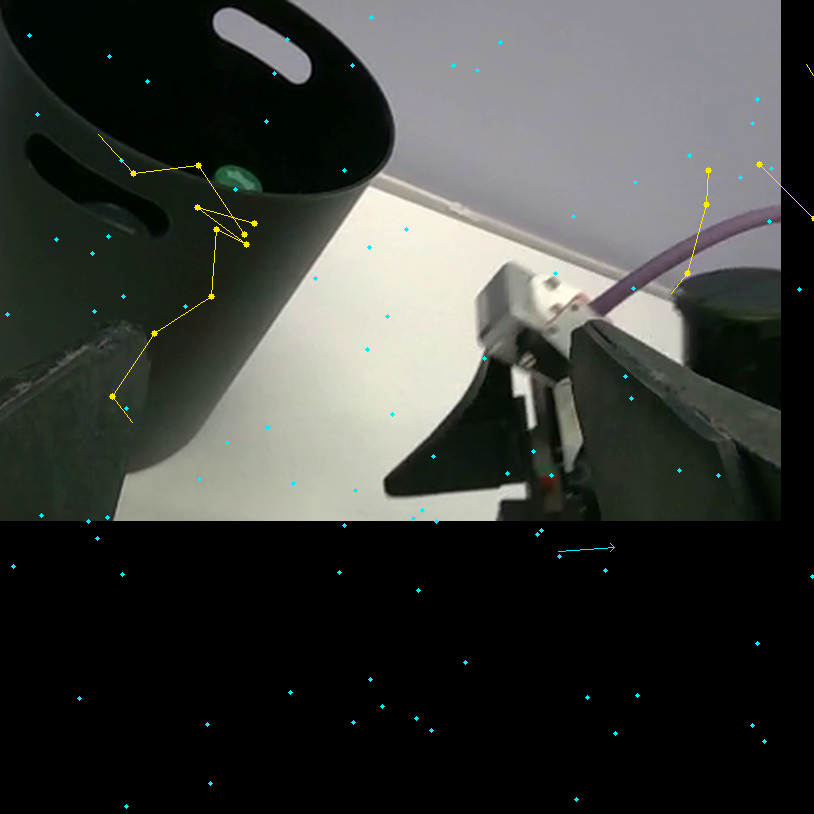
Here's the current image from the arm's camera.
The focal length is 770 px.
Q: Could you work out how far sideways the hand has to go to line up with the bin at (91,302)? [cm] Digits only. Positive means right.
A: -12.7
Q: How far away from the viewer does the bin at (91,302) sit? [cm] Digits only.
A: 34.1
